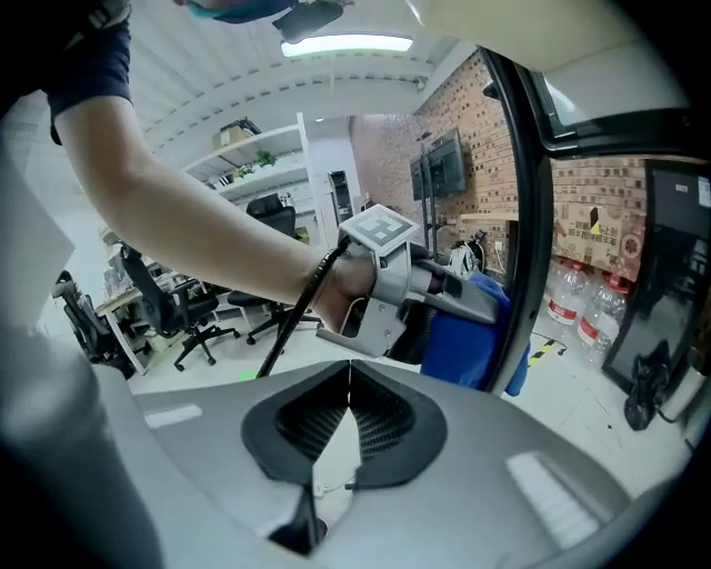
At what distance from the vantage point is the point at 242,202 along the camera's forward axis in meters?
1.859

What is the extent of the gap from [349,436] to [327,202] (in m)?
3.301

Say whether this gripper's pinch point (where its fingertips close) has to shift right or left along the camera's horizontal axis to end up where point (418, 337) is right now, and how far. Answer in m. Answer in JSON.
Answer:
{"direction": "right", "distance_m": 0.079}

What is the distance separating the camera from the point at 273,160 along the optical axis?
1440 mm

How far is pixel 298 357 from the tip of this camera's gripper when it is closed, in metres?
1.179

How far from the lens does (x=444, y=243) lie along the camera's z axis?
7.646ft

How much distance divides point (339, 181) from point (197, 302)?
17.455ft

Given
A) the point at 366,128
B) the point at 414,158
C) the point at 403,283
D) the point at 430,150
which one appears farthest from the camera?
the point at 366,128

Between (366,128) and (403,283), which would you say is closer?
(403,283)

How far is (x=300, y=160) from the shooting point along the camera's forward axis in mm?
1778

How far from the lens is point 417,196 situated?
2322 millimetres

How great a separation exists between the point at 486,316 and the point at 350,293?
0.139m

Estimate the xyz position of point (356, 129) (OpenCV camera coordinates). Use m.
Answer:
(0.176, -4.883, 4.314)

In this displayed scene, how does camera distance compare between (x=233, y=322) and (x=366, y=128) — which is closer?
(x=233, y=322)

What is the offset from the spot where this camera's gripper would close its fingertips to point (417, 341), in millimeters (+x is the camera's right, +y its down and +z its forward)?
(78, 11, 62)

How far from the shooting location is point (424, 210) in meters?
2.129

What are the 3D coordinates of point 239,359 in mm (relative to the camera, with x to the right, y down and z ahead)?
(-892, 621, 1146)

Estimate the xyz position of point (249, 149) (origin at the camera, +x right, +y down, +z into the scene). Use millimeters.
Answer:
(-1078, -1418, 1366)

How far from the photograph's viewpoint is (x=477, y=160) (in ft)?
4.371

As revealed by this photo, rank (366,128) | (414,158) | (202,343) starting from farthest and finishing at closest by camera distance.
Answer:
(366,128) → (414,158) → (202,343)

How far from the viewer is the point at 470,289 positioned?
0.480ft

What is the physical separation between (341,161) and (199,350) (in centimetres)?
605.9

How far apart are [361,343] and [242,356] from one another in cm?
147.3

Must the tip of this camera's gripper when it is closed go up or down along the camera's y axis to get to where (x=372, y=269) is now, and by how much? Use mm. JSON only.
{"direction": "up", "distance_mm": 65}

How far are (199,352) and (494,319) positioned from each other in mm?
2084

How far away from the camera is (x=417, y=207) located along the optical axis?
110.83 inches

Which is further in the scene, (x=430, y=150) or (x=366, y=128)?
(x=366, y=128)
